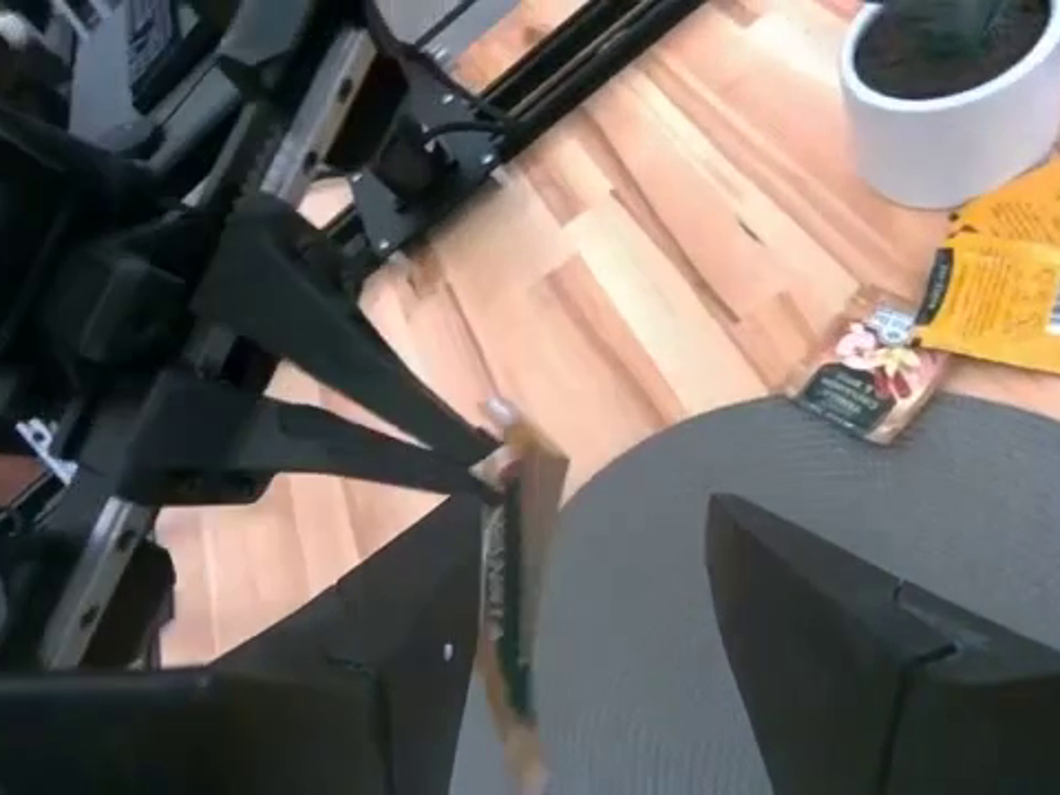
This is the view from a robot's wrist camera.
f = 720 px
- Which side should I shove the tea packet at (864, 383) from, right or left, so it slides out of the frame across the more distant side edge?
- right
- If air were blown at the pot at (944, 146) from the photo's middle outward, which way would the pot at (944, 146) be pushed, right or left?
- right
